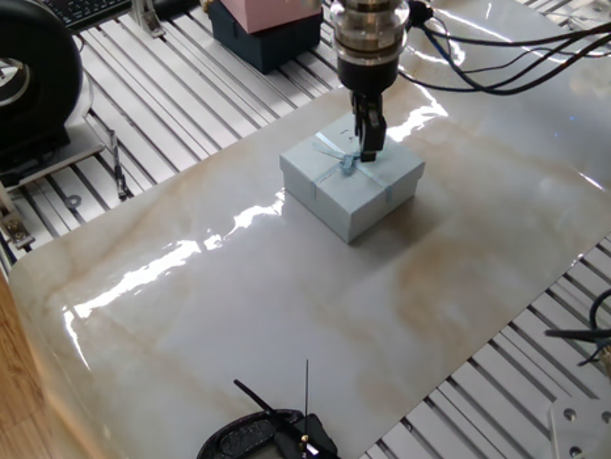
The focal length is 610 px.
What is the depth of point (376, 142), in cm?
78.2
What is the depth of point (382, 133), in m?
0.753
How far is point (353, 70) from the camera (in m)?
0.717
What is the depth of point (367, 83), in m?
0.726
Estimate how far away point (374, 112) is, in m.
0.745
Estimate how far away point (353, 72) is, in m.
0.720
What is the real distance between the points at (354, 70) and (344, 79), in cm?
2.6
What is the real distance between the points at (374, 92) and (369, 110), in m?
0.024
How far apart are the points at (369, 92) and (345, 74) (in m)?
0.036
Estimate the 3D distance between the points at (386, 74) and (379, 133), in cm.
7.2
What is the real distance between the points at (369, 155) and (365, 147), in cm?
4.0
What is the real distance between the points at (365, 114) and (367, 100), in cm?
2.9
